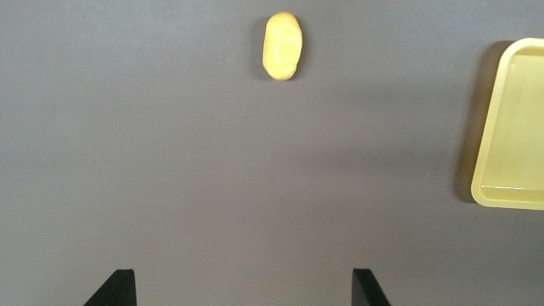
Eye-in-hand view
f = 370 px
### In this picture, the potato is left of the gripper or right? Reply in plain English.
Right.

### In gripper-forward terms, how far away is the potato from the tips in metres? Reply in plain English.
I'd say 0.355 m.

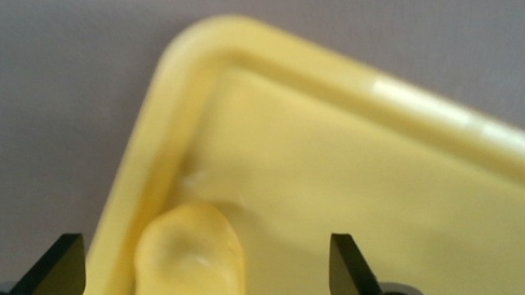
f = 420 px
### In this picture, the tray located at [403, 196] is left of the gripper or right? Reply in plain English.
Right.

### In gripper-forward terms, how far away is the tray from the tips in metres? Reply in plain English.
I'd say 0.057 m.

